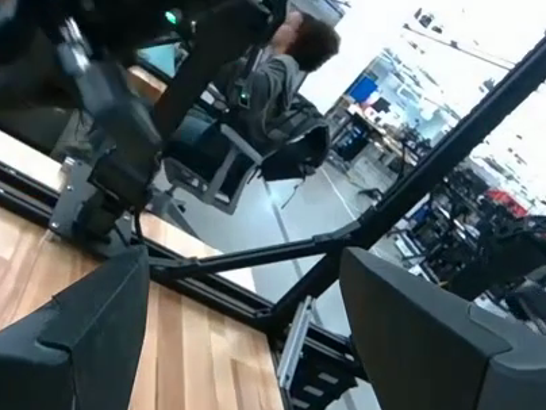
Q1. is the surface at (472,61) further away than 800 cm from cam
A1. no

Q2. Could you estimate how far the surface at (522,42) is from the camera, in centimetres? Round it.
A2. That's 443 cm.

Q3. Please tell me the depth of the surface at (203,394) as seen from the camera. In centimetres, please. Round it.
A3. About 57 cm.

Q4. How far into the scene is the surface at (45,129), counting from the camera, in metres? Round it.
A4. 2.01 m or so.

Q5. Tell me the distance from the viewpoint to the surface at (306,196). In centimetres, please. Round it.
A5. 441 cm.

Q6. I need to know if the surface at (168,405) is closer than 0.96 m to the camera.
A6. yes

